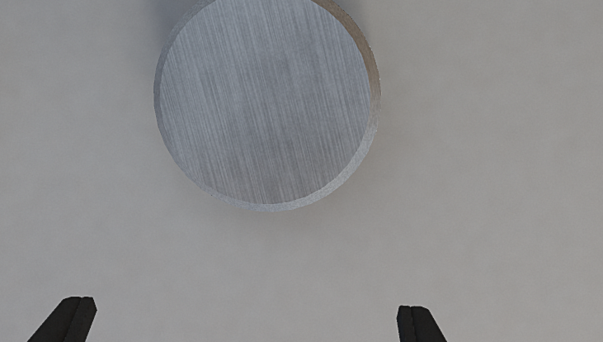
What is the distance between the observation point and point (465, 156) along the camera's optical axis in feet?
0.732

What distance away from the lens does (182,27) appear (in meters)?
0.191

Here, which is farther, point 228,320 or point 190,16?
point 228,320

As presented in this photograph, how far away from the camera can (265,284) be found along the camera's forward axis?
0.795ft

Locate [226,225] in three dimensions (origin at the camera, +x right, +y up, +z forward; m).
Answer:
(-0.034, -0.024, 0.239)

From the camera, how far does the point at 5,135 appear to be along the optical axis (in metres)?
0.242

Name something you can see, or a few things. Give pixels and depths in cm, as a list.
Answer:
- can (267, 95): 19.2 cm

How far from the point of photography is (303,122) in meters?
0.192

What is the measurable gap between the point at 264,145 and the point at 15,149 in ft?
0.415

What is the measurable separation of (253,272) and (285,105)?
8.7 cm

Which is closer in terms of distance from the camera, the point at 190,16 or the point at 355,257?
the point at 190,16

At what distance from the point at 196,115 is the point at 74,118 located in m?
0.075

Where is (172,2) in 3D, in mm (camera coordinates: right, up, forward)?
(-54, 71, 224)

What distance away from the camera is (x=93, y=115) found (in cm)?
23.6

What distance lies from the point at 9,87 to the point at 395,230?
0.601 feet

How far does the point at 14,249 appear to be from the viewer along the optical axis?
0.826 ft

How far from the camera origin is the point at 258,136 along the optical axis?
19.5 centimetres
